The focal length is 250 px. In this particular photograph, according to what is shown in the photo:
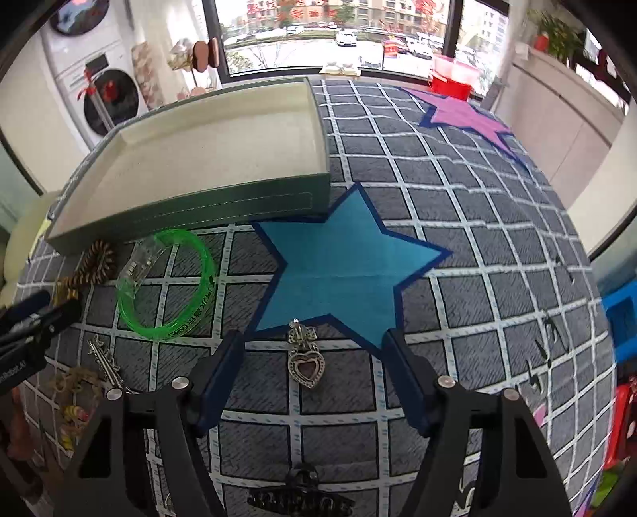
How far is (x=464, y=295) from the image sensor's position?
0.433 ft

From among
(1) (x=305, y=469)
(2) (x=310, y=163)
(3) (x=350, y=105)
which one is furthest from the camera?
(3) (x=350, y=105)

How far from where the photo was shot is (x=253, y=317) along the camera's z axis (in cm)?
13.2

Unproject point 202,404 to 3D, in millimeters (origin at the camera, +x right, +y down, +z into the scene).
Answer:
(-35, 43, 65)

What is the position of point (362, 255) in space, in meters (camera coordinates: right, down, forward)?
(0.031, -0.010, 0.148)

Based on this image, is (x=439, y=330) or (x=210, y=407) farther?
(x=439, y=330)

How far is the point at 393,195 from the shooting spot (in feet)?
0.56

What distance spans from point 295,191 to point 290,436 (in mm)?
136

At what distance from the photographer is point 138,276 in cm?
14.0

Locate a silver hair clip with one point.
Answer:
(106, 362)

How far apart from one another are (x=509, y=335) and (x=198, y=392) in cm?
17.1

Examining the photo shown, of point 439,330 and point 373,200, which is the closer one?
point 439,330

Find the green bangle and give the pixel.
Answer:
[171,286]

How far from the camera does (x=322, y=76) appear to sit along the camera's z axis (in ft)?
4.29

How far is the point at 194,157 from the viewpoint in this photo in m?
0.21

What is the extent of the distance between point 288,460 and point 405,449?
0.06 meters

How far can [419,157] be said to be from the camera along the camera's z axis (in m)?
0.20

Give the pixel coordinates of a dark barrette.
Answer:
(301, 493)

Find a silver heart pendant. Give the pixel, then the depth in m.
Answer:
(306, 362), 0.117 m

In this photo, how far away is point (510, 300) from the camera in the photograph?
0.415 feet

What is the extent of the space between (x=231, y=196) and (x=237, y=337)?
0.09 m
